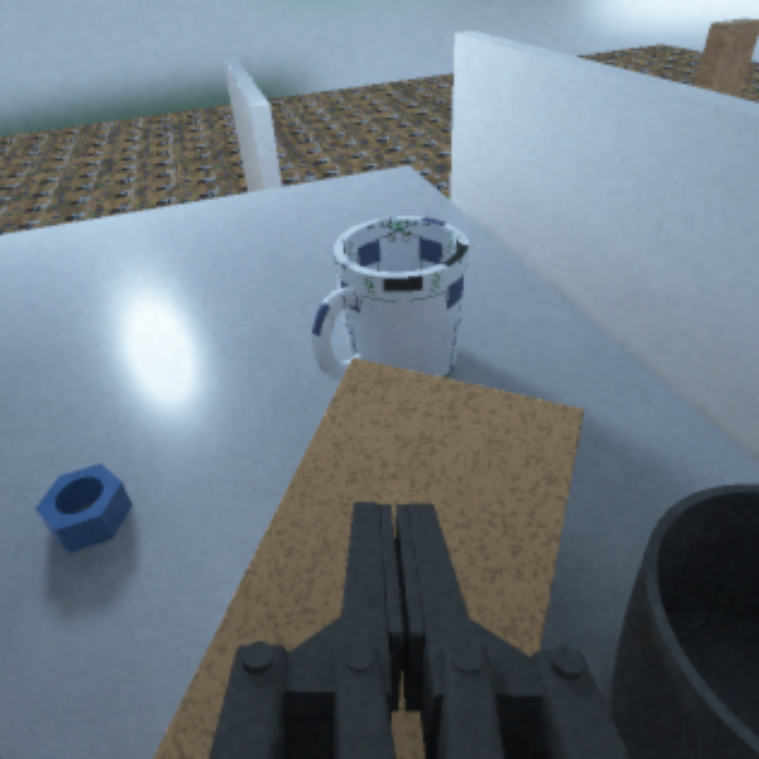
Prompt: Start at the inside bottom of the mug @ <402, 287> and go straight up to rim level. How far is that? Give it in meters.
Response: approx. 0.075m

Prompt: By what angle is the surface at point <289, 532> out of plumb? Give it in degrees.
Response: approx. 75°

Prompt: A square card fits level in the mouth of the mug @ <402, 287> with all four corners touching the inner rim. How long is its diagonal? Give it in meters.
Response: approx. 0.061m

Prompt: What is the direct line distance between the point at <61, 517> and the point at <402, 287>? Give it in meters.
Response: approx. 0.183m

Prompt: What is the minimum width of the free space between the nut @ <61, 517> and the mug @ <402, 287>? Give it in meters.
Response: approx. 0.107m

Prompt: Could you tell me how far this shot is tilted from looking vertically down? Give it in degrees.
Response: approx. 50°

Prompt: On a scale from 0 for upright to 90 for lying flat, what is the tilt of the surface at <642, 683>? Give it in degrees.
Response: approx. 3°

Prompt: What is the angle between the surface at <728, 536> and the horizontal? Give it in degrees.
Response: approx. 88°

